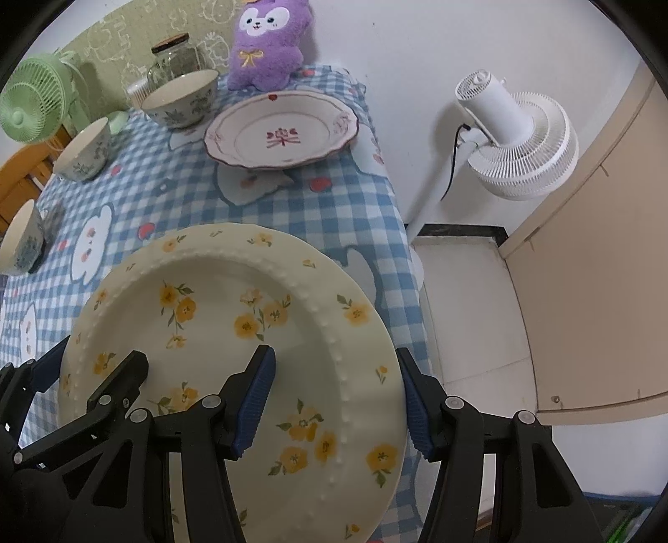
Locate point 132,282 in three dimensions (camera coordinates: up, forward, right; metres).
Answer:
(0.003, 0.123, -0.122)

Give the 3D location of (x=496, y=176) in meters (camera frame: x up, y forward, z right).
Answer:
(0.218, 0.397, 0.324)

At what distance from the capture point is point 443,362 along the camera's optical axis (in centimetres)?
89.9

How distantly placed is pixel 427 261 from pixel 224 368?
1.051 meters

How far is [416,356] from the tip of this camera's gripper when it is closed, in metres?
0.085

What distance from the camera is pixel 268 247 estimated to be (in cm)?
12.9

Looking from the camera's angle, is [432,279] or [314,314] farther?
[432,279]

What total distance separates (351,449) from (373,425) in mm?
13

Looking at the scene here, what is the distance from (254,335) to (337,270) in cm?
5.5

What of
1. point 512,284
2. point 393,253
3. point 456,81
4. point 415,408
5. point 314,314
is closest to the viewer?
point 415,408

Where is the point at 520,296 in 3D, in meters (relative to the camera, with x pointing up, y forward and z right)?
(-0.047, 0.977, 0.893)

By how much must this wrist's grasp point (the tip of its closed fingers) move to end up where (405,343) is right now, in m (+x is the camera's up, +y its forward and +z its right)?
(-0.007, 0.058, 0.055)

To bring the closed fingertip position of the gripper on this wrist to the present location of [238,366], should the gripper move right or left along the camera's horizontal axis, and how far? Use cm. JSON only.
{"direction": "left", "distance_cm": 5.0}

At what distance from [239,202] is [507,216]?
118.1cm

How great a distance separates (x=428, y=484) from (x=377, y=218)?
0.234 meters

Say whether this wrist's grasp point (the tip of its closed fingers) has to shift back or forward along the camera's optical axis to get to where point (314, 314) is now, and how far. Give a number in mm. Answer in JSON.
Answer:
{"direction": "back", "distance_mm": 18}

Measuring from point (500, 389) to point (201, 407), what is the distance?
1154mm

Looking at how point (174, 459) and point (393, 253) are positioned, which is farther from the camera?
point (393, 253)

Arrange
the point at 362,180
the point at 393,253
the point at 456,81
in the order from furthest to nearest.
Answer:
1. the point at 456,81
2. the point at 362,180
3. the point at 393,253

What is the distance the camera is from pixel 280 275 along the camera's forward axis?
12.1 cm

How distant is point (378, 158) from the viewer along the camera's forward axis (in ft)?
0.863

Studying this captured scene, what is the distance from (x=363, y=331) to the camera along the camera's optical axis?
105 millimetres

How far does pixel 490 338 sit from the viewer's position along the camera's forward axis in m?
0.935

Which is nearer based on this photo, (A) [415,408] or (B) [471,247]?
(A) [415,408]

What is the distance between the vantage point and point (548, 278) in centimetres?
78.9

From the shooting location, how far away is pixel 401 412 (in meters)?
0.088

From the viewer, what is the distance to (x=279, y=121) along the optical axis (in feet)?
0.917
